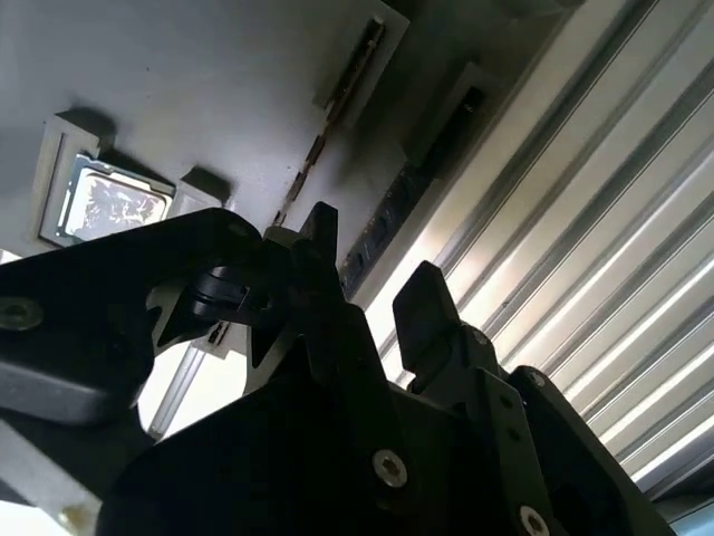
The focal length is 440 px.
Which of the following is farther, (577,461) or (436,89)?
(436,89)

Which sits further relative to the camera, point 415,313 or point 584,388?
point 584,388

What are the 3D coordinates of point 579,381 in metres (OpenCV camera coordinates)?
(0.115, 0.059, 0.225)

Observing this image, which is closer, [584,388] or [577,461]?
[577,461]

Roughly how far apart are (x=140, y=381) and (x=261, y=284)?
38 millimetres

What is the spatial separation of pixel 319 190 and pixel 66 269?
108mm

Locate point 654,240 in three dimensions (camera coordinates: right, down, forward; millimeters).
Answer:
(128, -11, 188)

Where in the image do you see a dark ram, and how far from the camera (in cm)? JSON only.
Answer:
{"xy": [385, 223], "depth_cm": 16.8}

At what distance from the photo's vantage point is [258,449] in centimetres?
6.6

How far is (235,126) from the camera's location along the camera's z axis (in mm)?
162

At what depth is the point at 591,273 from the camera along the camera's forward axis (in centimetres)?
19.6

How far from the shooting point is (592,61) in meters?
0.16

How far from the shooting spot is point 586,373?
22.3 centimetres

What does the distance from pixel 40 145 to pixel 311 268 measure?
13.0cm

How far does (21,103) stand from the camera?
15.8cm

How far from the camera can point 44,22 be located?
0.15m

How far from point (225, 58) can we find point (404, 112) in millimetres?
65

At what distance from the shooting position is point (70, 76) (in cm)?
15.4
